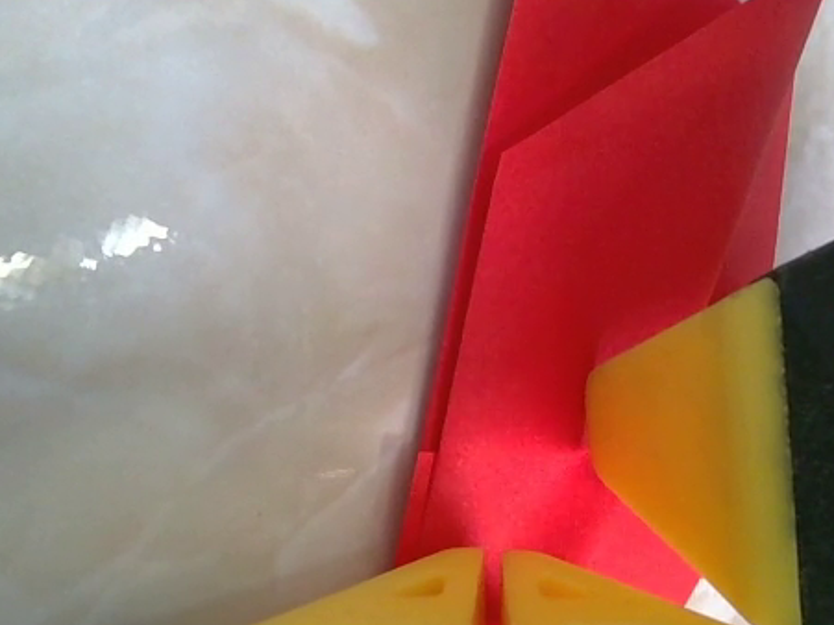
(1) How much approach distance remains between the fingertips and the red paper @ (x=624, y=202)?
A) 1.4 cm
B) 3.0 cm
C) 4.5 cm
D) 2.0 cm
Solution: C
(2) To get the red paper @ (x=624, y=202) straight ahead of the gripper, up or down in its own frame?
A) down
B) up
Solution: B
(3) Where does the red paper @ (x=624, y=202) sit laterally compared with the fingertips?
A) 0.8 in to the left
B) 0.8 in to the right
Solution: B
